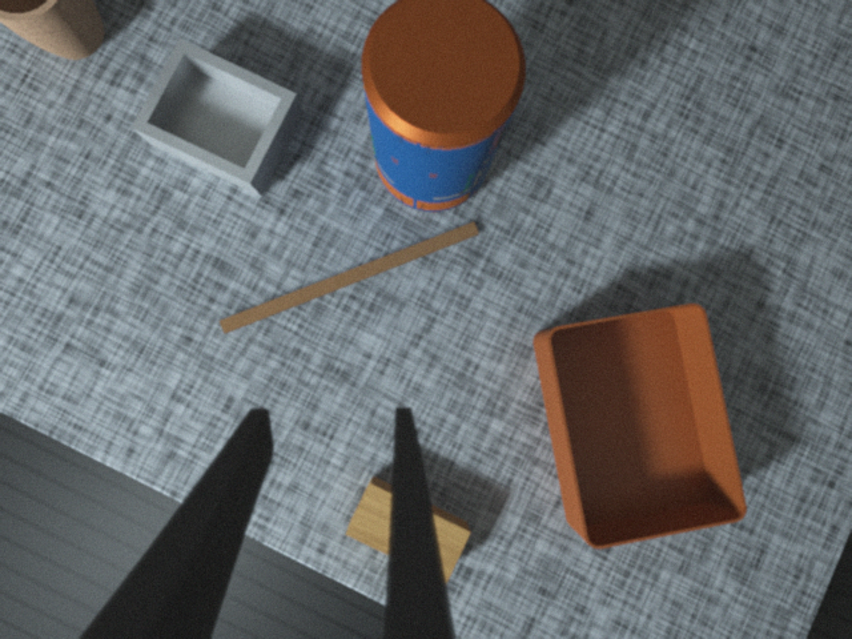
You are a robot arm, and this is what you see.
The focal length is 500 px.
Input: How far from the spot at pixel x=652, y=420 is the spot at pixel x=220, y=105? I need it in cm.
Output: about 34.2 cm
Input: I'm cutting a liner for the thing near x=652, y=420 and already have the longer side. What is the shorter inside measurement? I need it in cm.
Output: about 9.3 cm
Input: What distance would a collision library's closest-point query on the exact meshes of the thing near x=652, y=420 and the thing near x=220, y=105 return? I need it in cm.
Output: about 19.7 cm
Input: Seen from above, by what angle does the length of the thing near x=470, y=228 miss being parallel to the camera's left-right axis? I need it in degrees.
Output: about 22 deg
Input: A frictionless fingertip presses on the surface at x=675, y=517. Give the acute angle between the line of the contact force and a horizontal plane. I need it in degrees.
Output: about 0 deg
